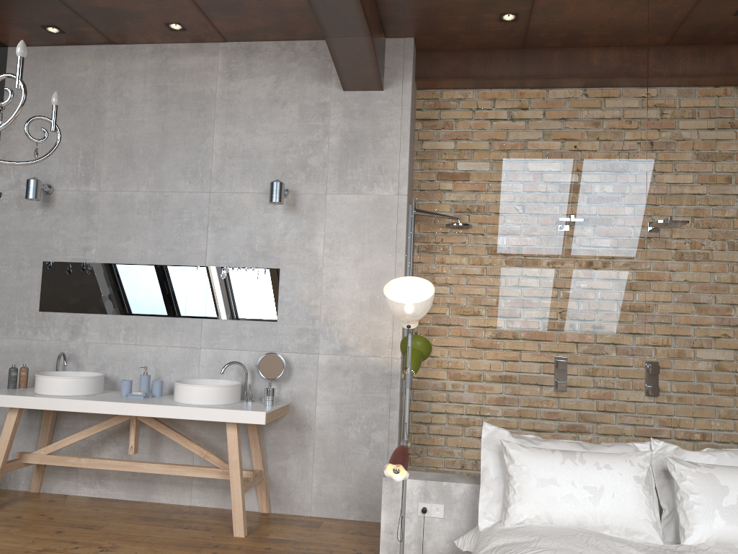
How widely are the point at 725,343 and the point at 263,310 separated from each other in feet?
9.48

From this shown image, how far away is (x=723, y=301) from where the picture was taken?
3.51m

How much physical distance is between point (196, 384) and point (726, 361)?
130 inches

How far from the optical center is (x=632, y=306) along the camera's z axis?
3.58 meters

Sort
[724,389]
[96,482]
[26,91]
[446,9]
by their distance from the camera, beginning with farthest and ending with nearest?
[96,482], [446,9], [724,389], [26,91]

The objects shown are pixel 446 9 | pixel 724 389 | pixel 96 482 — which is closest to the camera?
pixel 724 389

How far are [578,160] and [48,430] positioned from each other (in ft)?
13.3

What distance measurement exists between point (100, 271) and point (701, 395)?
4.06 meters

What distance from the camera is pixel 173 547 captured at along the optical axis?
3.68 metres

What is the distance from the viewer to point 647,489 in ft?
9.76

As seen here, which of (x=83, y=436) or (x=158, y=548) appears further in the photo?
(x=83, y=436)

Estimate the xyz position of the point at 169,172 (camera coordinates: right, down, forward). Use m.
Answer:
(-1.48, -0.77, 4.72)

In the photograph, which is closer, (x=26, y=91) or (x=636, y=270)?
(x=26, y=91)

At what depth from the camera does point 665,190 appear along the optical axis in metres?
3.60

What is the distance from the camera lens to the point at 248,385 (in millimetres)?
4505

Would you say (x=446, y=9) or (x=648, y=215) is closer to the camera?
(x=648, y=215)

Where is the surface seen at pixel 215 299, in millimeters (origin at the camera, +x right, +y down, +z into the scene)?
(-1098, 158, 4583)

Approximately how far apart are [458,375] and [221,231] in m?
2.05

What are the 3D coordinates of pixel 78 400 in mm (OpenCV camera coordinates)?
(-1853, 788, 4072)

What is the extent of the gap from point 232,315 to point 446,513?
6.72ft

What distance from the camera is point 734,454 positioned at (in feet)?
10.3

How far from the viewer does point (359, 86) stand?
450 cm

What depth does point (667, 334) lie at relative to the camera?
3537 mm
